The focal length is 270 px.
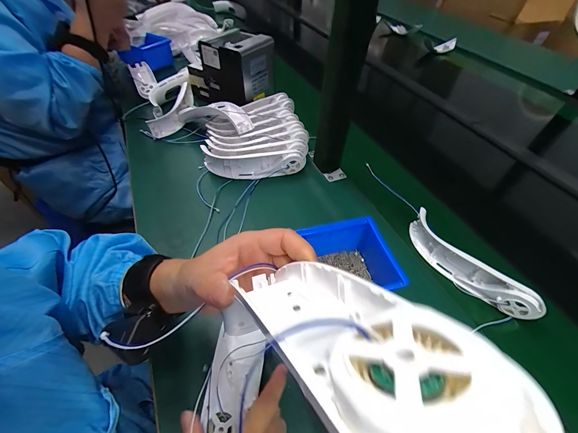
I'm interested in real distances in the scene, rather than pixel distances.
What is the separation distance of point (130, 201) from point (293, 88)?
776 millimetres

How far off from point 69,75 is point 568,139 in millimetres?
1326

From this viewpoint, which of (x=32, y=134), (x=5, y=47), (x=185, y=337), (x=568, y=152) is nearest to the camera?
(x=185, y=337)

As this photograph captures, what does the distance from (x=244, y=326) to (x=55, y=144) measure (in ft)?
2.257

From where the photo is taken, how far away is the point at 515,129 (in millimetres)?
1459

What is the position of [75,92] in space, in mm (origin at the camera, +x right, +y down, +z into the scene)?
(-404, -235, 514)

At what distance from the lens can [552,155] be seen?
2.915 ft

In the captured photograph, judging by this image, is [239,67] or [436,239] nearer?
[436,239]

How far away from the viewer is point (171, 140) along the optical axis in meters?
0.589

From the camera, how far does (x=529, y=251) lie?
86.5cm

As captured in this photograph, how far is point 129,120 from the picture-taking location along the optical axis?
641 millimetres

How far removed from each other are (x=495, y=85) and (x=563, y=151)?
676 mm

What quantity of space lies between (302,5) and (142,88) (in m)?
1.835

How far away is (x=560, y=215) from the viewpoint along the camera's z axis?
81.5cm

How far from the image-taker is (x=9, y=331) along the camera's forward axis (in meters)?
0.173

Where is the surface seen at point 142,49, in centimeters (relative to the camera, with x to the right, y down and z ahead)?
(-41.3, -47.4, 76.8)

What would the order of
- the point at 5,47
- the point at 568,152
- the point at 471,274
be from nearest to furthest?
the point at 471,274 < the point at 5,47 < the point at 568,152

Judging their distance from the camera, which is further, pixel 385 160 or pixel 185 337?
pixel 385 160

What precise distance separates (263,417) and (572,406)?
1004mm

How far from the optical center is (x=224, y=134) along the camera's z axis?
545mm

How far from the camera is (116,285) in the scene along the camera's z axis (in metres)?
0.259

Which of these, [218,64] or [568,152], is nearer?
[218,64]

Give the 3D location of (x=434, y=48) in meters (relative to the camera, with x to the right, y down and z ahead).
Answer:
(0.554, -0.642, 1.035)
